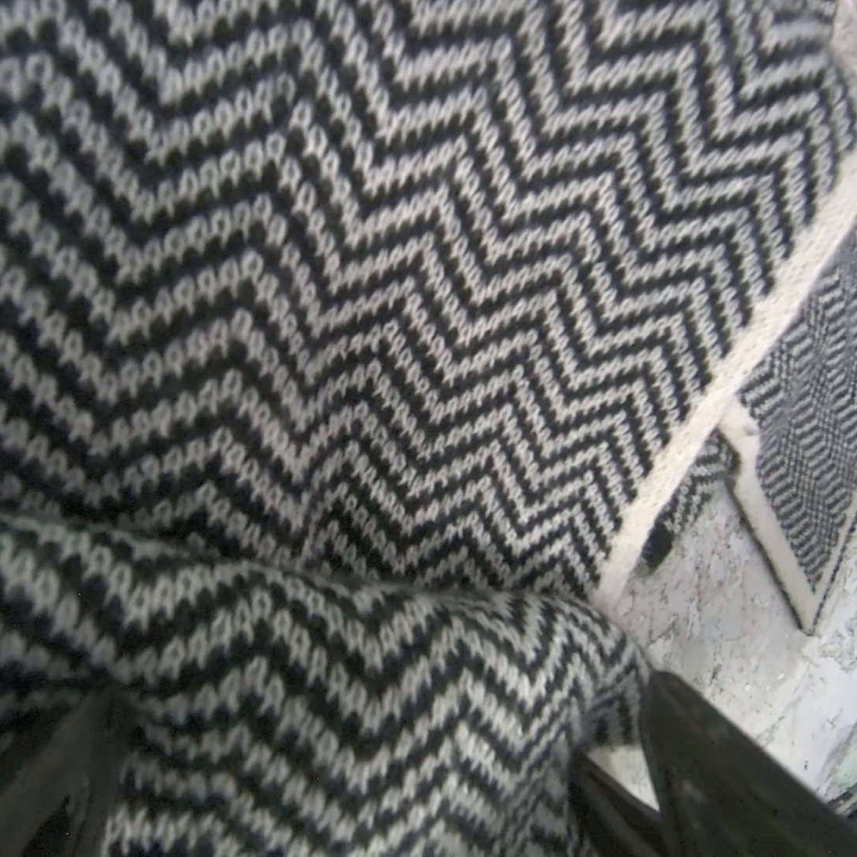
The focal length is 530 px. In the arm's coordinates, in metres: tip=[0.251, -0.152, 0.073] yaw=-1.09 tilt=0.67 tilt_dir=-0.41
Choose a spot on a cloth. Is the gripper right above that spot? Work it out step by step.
Cloth: at (305, 248)
Going straight down, the gripper lands at: (372, 693)
Error right in the image ~ -0.001 m
Error up in the image ~ 0.078 m
Image right, in the arm's axes = (cos(yaw), sin(yaw)) = (cos(-1.09), sin(-1.09)) = (0.462, -0.887)
Image up, in the arm's axes = (-sin(yaw), cos(yaw)) = (0.887, 0.462)
Move = error right * image right + error up * image up = -0.001 * (0.462, -0.887) + 0.078 * (0.887, 0.462) = (0.069, 0.037) m
Goal = tip + move = (0.251, -0.152) + (0.069, 0.037) = (0.320, -0.115) m
Length of the move = sqrt(0.069**2 + 0.037**2) = 0.078 m
Lined up (within 0.02 m)? 0.078 >= 0.02, so no
